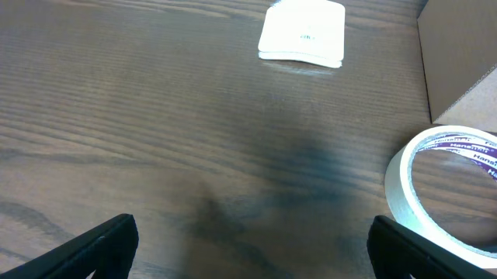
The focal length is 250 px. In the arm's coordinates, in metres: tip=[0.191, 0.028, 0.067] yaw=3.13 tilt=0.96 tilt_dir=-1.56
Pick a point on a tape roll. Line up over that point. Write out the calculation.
Tape roll: at (460, 139)
Spot straight below the gripper: (252, 250)
Error right in the image: about 0.148 m
Error up in the image: about 0.072 m
Image right, in the arm's axes = (cos(yaw), sin(yaw)) = (cos(3.13), sin(3.13)) = (-1.000, 0.012)
Image up, in the arm's axes = (-sin(yaw), cos(yaw)) = (-0.012, -1.000)
Move = error right * image right + error up * image up = 0.148 * (-1.000, 0.012) + 0.072 * (-0.012, -1.000) = (-0.149, -0.070) m
Target = tip + move = (0.191, 0.028) + (-0.149, -0.070) = (0.042, -0.042) m
Distance to move = sqrt((-0.149)^2 + (-0.070)^2) = 0.165 m
Lined up before moving (within 0.02 m)? 0.165 >= 0.02, so no
